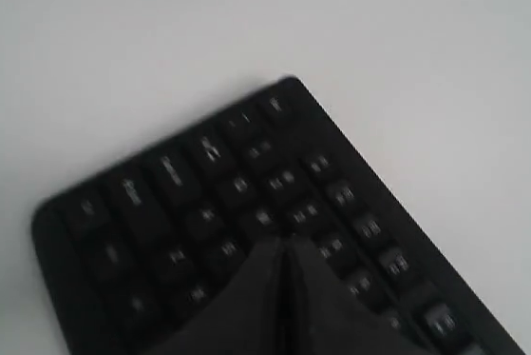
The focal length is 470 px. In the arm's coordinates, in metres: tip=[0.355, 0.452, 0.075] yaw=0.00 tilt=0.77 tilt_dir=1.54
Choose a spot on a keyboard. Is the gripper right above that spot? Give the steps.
Keyboard: pixel (140, 244)
Spot straight below the gripper: (269, 324)
Offset right in the picture ≈ -0.055 m
Offset up in the picture ≈ 0.029 m
Picture right, in the arm's axes = (cos(yaw), sin(yaw)) = (cos(0.00), sin(0.00)) = (1.000, 0.000)
Picture up, in the arm's axes = (-sin(yaw), cos(yaw)) = (0.000, 1.000)
Move = offset right * picture right + offset up * picture up = -0.055 * (1.000, 0.000) + 0.029 * (0.000, 1.000) = (-0.055, 0.029) m
Goal = tip + move = (0.355, 0.452) + (-0.055, 0.029) = (0.300, 0.481) m
Distance to move = sqrt((-0.055)^2 + 0.029^2) = 0.062 m
Lined up (within 0.02 m)? 0.062 >= 0.02, so no
